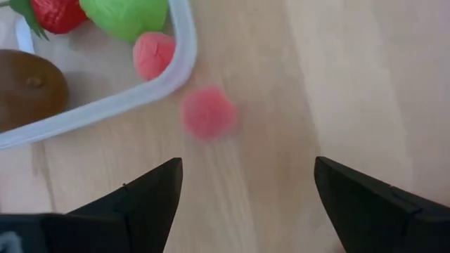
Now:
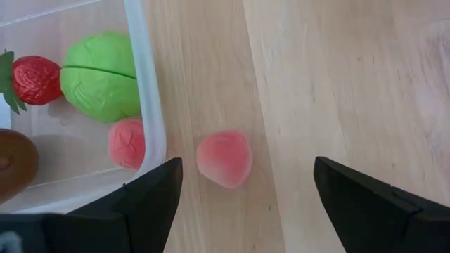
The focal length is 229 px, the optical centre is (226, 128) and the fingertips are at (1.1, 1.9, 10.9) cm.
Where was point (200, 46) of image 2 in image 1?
out of view
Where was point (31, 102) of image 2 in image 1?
[52, 28]
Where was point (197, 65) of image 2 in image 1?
out of view
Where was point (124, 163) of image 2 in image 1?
[152, 76]
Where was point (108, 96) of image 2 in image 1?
[130, 1]
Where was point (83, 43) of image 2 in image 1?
out of view
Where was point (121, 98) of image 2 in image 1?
[143, 3]
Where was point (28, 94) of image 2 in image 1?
[48, 16]
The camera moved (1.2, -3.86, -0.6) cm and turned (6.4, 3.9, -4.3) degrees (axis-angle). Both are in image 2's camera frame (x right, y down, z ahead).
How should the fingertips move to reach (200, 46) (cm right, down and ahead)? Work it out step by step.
Match in image 1: out of view, so can't triangulate
Estimated depth ≈ 16.3 cm
Right of the camera = (x - centre x) × depth / focal length = (200 - 226) × 16.3 / 229 = -1.9 cm
Down from the camera = (y - centre y) × depth / focal length = (46 - 128) × 16.3 / 229 = -5.8 cm
From the fingertips = (right, down, depth) - fingertips = (-1.9, -5.8, 16.3) - (1.1, 1.9, 10.9) = (-3.0, -7.7, 5.4) cm
If I closed now, would that point be between the fingertips? no
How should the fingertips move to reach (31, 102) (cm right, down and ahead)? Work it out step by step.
Match in image 1: (52, 28)
Lens distortion: small
Without the rotation = (52, 28) rotated by (-6.4, -3.9, 4.3) degrees = (42, 39)
Shift in y = 39 - 102 = -63 px
Pixels from centre = 39 - 128 = -89 px
Depth = (focal length × move down - pixels from centre × move ahead) / shift = (229 × (-3.86) - (-89) × (-0.6)) / (-63) = (-883.94 - 53.4) / (-63) = -937.34 / (-63) = 14.9 cm
Right of the camera ≈ -12.9 cm
Down from the camera ≈ -1.7 cm
From the fingertips = (right, down, depth) - fingertips = (-12.9, -1.7, 14.9) - (1.1, 1.9, 10.9) = (-14.0, -3.6, 4.0) cm
If I closed now, would that point be between the fingertips? no
